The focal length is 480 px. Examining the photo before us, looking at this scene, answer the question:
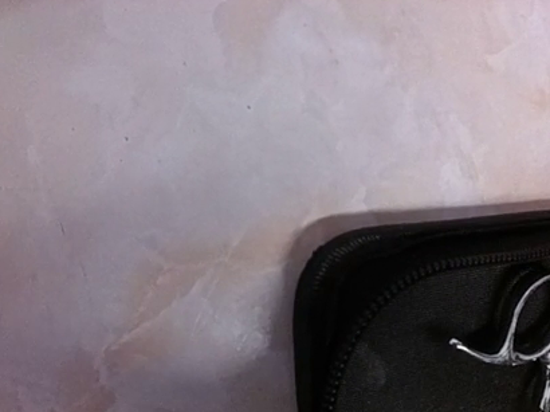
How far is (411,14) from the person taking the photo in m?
0.106

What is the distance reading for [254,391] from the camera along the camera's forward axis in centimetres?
9.6

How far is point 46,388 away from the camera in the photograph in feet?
0.268

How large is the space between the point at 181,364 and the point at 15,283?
0.036 m

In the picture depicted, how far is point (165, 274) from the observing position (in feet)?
0.293

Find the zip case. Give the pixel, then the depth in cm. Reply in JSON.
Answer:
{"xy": [423, 342], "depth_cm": 10.2}

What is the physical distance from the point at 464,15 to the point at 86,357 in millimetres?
120

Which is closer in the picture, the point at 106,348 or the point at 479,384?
the point at 106,348

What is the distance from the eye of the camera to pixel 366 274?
0.096 meters

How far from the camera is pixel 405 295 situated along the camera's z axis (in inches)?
3.88

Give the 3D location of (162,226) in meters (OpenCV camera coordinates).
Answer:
(-0.021, 0.004, 0.089)

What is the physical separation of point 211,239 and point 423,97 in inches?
2.34

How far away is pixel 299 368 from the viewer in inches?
3.81

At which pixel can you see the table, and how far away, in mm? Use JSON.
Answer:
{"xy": [153, 156], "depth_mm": 88}

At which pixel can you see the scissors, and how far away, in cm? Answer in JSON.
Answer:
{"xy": [547, 361], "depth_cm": 11.5}

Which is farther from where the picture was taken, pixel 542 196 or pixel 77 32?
pixel 542 196

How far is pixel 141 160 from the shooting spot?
3.43 inches

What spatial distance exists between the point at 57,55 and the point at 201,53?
0.029 meters

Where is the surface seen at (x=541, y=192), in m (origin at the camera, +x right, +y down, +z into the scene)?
(0.076, -0.004, 0.121)
